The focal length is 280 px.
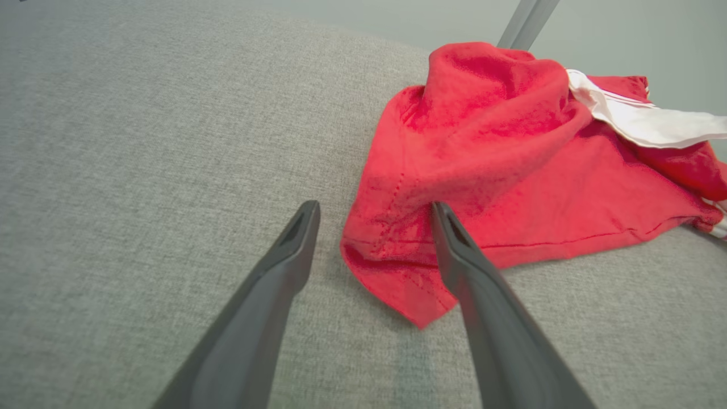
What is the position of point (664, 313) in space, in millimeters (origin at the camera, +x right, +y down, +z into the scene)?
(160, 62, 138)

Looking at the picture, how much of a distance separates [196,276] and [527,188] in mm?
171

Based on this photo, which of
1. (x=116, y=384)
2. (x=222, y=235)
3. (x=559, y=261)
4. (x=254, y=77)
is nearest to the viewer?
(x=116, y=384)

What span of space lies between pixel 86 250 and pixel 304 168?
93mm

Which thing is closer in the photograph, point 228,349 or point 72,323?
point 228,349

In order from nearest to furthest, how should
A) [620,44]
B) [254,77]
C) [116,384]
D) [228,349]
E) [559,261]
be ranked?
[228,349], [116,384], [559,261], [254,77], [620,44]

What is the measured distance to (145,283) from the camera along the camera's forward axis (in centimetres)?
9.8

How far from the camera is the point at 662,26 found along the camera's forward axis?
1.731 ft

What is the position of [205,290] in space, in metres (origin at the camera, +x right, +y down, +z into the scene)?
(-0.058, 0.035, 0.101)

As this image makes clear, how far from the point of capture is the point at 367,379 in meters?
0.096

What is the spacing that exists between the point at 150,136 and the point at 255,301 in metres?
0.121

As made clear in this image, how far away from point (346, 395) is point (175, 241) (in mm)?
87

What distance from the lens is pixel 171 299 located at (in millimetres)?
97

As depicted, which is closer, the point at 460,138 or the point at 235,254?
the point at 235,254

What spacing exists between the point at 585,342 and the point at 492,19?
62.9 cm

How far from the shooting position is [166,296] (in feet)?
0.319

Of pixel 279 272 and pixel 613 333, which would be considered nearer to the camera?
pixel 279 272

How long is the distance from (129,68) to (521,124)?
245 millimetres

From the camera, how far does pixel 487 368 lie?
6.0 centimetres

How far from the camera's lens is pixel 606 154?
0.208 meters

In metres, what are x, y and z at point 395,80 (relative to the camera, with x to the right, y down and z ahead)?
(0.027, -0.096, 0.229)

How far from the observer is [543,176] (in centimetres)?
16.9

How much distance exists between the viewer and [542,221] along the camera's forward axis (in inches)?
5.97
